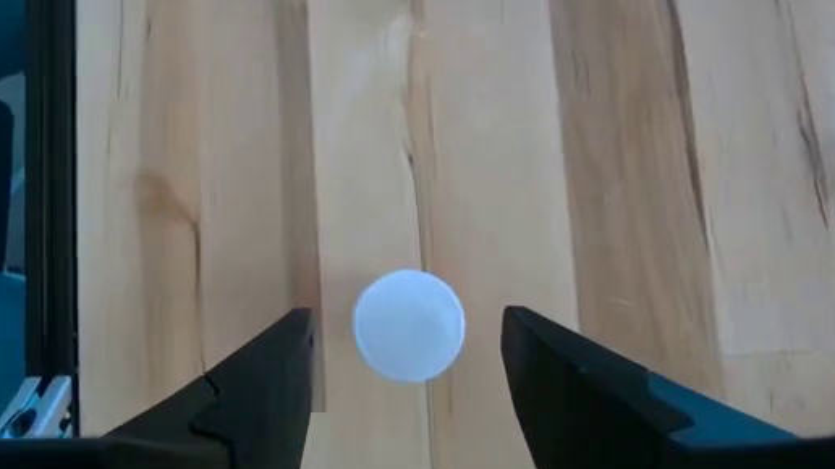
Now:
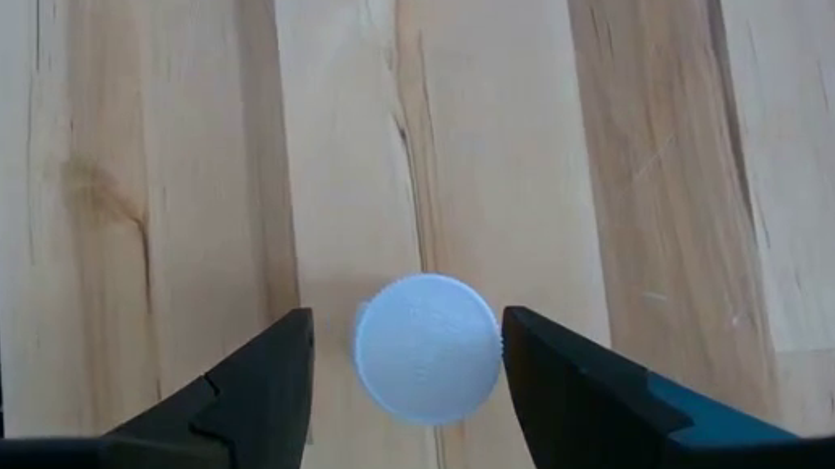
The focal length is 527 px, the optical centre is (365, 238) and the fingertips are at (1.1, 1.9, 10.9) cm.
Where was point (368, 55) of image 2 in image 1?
[385, 92]
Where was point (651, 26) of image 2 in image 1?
[624, 73]
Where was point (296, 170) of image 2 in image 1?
[322, 183]
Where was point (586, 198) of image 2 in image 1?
[563, 216]
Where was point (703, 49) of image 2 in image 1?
[668, 95]
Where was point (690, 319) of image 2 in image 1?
[650, 322]
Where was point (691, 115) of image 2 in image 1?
[656, 150]
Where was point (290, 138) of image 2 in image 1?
[318, 157]
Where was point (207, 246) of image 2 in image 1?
[247, 244]
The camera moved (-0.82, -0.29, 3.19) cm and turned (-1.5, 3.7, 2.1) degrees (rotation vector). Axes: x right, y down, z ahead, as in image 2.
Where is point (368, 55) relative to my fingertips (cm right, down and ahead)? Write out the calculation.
Same point in image 1: (385, 92)
Lens distortion: small
With the camera's turn undone = (385, 92) rotated by (1.5, -3.7, -2.1) degrees = (345, 77)
Disparity in x = 345 - 368 = -23 px
Pixels from centre = 345 - 365 = -20 px
Depth = (focal length * move right - pixels from centre * move ahead) / disparity = (527 * (-0.82) - (-20) * 3.19) / (-23) = (-432.14 - (-63.8)) / (-23) = -368.34 / (-23) = 16.0 cm
Right of the camera = (x - centre x) * depth / focal length = (368 - 365) * 16.0 / 527 = 0.1 cm
Down from the camera = (y - centre y) * depth / focal length = (55 - 238) * 16.0 / 527 = -5.6 cm
From the fingertips = (right, down, depth) - fingertips = (0.1, -5.6, 16.0) - (1.1, 1.9, 10.9) = (-1.0, -7.5, 5.1) cm
Is that point where the fingertips would close? no
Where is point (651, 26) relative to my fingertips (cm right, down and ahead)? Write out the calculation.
Same point in image 1: (624, 73)
Lens distortion: small
With the camera's turn undone = (624, 73) rotated by (1.5, -3.7, -2.1) degrees = (579, 54)
Disparity in x = 579 - 651 = -72 px
Pixels from centre = 579 - 365 = 214 px
Depth = (focal length * move right - pixels from centre * move ahead) / disparity = (527 * (-0.82) - 214 * 3.19) / (-72) = (-432.14 - 682.66) / (-72) = -1114.8 / (-72) = 15.5 cm
Right of the camera = (x - centre x) * depth / focal length = (651 - 365) * 15.5 / 527 = 8.4 cm
Down from the camera = (y - centre y) * depth / focal length = (26 - 238) * 15.5 / 527 = -6.2 cm
From the fingertips = (right, down, depth) - fingertips = (8.4, -6.2, 15.5) - (1.1, 1.9, 10.9) = (7.3, -8.1, 4.6) cm
Is that point where the fingertips would close? no
